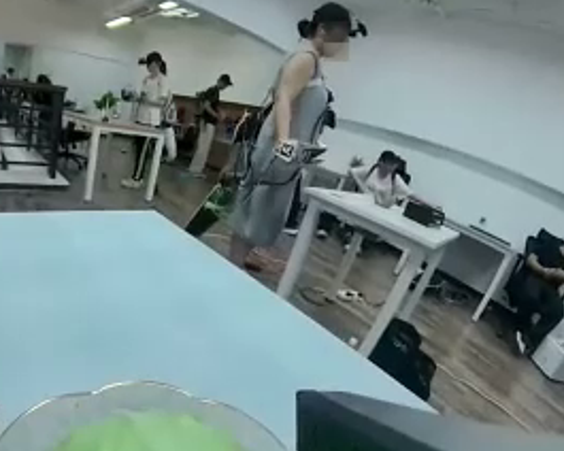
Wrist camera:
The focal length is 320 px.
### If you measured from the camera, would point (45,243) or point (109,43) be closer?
point (45,243)

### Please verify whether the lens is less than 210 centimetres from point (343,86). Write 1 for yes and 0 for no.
0

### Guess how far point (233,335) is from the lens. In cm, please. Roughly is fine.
29 centimetres

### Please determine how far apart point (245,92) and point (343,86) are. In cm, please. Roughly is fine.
158 centimetres

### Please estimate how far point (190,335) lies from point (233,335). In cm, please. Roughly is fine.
4 centimetres

